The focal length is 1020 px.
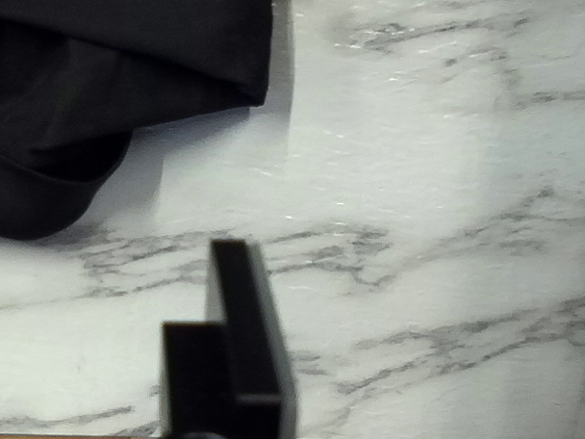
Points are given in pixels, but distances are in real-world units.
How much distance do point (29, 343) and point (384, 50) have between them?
206mm

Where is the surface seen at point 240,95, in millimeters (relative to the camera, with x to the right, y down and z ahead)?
(-23, -51, 425)

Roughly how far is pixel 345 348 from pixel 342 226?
60mm

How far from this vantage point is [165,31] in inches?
15.84

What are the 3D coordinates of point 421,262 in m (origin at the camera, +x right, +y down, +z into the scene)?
(0.057, 0.020, 0.481)

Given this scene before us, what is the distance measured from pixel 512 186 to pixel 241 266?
36.3 cm

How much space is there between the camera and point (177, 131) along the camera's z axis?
44.6 cm

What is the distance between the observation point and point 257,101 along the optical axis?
426mm

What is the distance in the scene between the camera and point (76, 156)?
1.343 feet

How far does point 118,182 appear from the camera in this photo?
1.464 feet

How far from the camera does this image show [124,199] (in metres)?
0.449

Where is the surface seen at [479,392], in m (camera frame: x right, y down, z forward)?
(0.087, 0.083, 0.503)

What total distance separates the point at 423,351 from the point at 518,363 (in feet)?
0.150

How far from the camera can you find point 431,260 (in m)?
0.481

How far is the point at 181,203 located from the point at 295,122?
0.061 meters

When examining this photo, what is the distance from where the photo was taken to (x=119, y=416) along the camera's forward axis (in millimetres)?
474

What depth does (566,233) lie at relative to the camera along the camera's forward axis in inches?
19.28

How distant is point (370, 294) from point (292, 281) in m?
0.037
